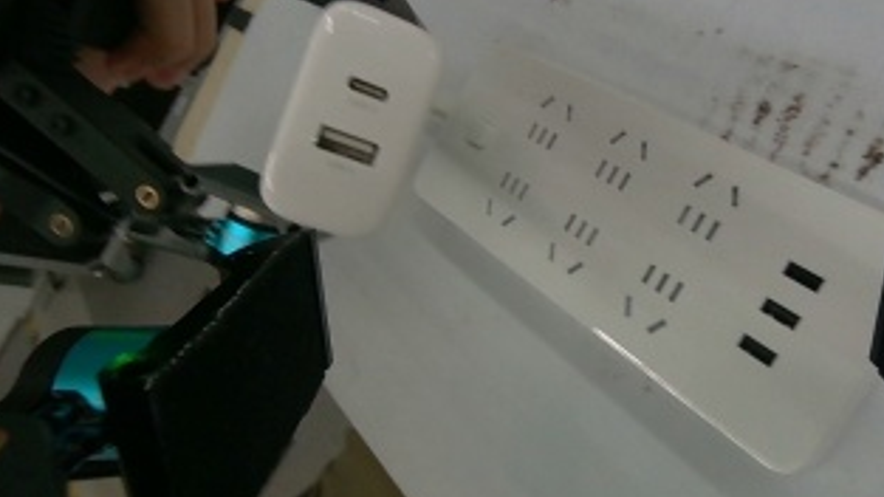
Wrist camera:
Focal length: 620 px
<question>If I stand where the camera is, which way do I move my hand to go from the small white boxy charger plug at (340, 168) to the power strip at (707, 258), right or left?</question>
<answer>right</answer>
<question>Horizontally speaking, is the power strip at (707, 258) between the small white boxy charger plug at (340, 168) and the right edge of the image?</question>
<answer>yes</answer>
